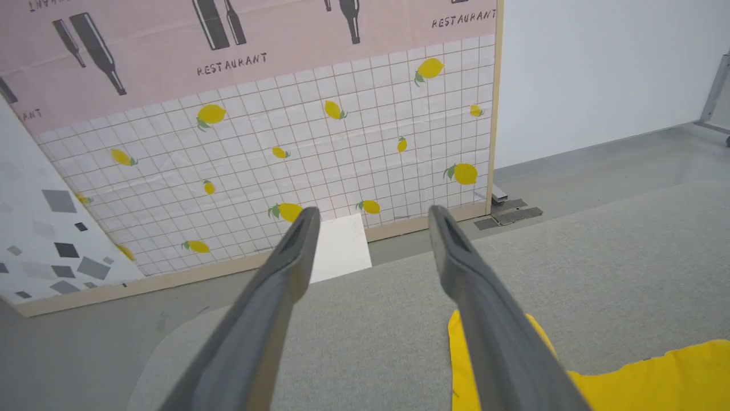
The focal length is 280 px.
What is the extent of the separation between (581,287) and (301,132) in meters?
0.69

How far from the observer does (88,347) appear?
0.86 metres

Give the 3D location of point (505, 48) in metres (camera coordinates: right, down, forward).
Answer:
(0.474, -0.493, 0.914)

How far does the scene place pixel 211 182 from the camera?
815mm

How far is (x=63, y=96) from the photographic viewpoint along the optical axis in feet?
2.09

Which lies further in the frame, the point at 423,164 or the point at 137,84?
the point at 423,164

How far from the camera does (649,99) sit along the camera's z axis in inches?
43.42

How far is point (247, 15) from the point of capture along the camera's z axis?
622mm

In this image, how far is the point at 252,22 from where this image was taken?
0.63m

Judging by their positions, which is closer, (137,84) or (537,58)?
(137,84)

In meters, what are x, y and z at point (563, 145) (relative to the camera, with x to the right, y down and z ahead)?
(0.848, -0.215, 1.156)

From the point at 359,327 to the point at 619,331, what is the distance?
297mm

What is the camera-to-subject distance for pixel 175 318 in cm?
90.2

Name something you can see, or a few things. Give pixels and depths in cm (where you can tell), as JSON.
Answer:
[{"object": "lemon-printed grid panel", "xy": [342, 166], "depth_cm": 85.3}, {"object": "pink band", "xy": [285, 34]}]

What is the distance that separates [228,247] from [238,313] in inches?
39.35

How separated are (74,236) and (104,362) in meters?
0.40

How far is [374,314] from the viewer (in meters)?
0.37

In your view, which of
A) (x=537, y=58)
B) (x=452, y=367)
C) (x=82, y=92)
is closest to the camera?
(x=452, y=367)
